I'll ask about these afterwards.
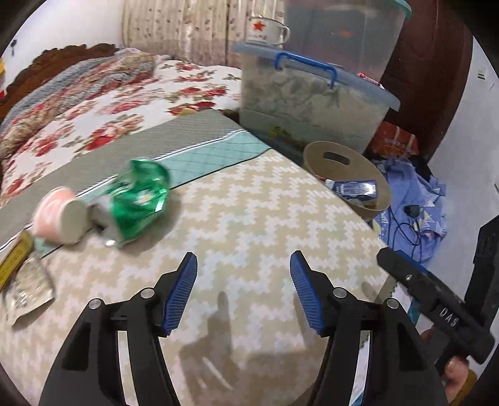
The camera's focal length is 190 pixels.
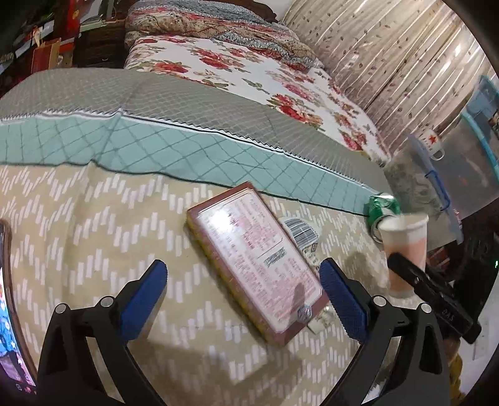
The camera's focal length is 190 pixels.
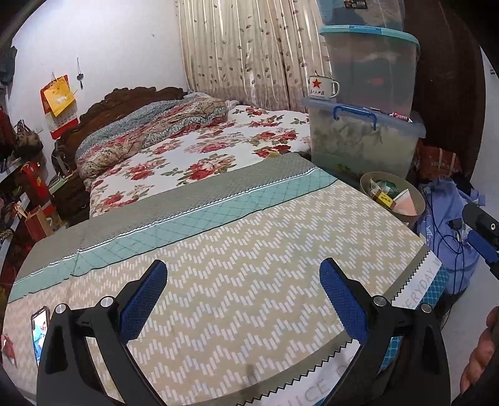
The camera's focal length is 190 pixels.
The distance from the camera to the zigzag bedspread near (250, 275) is 28cm.
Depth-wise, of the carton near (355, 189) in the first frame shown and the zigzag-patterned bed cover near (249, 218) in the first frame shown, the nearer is the zigzag-patterned bed cover.
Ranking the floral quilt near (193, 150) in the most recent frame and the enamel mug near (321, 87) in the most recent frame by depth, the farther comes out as the floral quilt.
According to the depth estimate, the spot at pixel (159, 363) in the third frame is 17cm from the camera.
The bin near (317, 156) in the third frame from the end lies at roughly 42cm from the camera.
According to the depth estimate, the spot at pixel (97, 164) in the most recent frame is 100cm from the camera.
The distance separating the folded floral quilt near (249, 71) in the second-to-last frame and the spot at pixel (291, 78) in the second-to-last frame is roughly 37cm.
